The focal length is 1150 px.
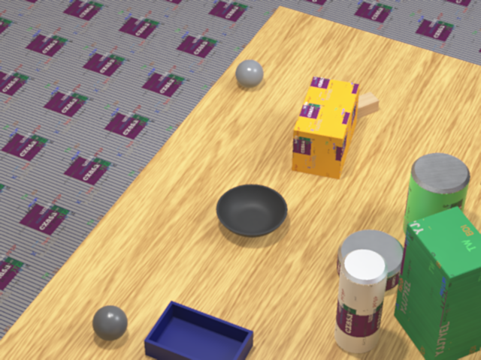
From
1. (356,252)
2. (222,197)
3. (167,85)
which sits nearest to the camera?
(356,252)

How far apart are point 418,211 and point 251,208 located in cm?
22.8

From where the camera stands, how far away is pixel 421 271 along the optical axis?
51.19 inches

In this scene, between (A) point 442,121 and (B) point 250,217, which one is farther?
(A) point 442,121

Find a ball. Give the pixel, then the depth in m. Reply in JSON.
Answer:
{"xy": [110, 322], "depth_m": 1.354}

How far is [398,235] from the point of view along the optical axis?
150.8 cm

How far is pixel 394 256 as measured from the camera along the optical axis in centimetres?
143.4

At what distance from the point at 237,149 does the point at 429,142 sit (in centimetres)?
27.5

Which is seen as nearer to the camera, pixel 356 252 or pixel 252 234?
pixel 356 252

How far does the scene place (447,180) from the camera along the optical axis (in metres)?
1.425

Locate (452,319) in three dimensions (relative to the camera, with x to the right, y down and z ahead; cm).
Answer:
(24.0, 15.8, 129.8)

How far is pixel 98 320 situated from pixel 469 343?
0.438 m

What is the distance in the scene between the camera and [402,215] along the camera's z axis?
5.034 ft

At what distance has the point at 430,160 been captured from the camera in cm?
145.1

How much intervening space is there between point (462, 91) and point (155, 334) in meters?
0.645

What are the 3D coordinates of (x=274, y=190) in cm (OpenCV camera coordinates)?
(4.6, 1.4, 153.2)

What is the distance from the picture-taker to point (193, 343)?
4.514ft

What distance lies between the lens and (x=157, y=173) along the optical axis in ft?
5.223

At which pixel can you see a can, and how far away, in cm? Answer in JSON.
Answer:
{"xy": [360, 301], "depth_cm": 129.7}
